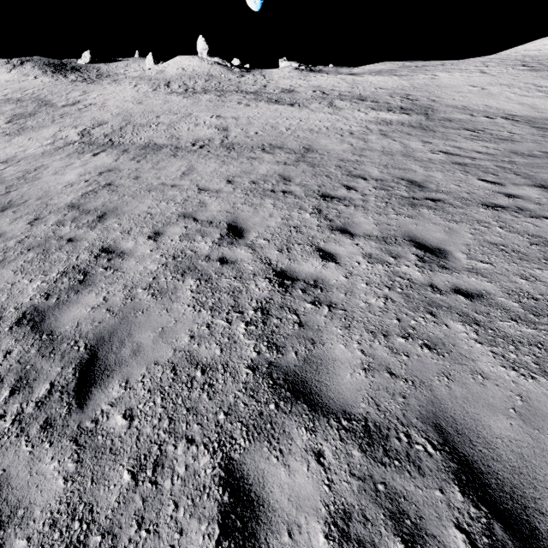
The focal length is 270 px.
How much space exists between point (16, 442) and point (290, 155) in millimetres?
12245

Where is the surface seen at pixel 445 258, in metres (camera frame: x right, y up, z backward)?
(3.15, 0.29, -5.02)

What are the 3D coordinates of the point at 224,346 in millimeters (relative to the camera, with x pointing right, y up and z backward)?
(-635, -932, -3531)

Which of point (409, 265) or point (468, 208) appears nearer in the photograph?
point (409, 265)

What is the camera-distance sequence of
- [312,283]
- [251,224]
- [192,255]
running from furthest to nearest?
1. [251,224]
2. [192,255]
3. [312,283]

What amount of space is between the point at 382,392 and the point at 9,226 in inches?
392

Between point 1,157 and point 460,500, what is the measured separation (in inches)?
925

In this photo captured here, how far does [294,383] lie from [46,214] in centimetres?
915

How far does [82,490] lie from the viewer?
2270mm

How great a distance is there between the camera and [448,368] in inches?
121

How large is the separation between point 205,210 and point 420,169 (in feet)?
24.6

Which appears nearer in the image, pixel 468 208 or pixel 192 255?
pixel 192 255

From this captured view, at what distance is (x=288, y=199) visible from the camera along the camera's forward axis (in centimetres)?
796

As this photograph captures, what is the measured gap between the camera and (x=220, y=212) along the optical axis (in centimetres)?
746

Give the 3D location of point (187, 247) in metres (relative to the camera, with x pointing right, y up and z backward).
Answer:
(-1.88, 0.59, -5.98)

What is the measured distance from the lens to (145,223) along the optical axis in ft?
23.6

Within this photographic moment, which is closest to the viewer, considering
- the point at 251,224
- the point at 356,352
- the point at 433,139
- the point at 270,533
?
the point at 270,533

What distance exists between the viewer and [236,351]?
3.45 m

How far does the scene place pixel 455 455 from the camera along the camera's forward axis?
235cm

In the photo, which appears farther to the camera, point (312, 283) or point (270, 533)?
point (312, 283)

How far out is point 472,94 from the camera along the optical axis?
22359 millimetres

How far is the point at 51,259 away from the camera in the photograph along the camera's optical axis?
19.2 feet

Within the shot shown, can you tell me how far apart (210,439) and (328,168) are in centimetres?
990
